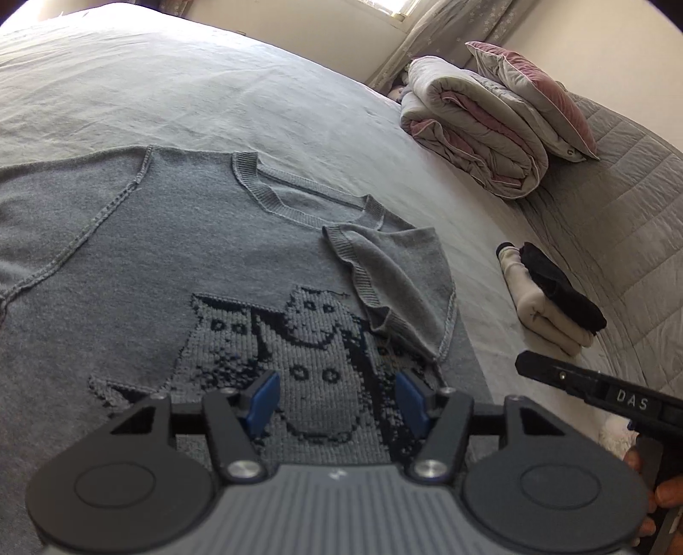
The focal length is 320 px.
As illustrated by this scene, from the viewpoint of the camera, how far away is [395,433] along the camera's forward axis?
0.199 m

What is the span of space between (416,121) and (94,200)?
899mm

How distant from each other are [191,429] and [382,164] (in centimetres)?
54.5

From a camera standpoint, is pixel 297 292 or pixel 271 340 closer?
pixel 271 340

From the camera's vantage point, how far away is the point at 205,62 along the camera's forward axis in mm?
518

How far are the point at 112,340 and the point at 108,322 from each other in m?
0.013

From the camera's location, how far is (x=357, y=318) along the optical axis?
253mm

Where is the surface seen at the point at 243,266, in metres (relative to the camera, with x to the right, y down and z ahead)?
(-0.070, -0.026, 0.232)

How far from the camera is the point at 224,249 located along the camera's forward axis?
9.16 inches

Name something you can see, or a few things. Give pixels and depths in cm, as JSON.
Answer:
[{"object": "grey knitted sweater", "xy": [170, 256], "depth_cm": 20.4}]

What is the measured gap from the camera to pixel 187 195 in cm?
24.7

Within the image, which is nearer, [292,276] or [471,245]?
[292,276]

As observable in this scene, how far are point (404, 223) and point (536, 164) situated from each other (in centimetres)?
79.7

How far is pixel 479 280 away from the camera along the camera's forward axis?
0.429 meters

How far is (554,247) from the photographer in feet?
2.646

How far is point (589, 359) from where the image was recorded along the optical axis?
0.495m

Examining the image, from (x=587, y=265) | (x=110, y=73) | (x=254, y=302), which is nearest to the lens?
(x=254, y=302)

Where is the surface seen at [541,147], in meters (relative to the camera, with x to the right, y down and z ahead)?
(0.666, -0.498, 0.795)
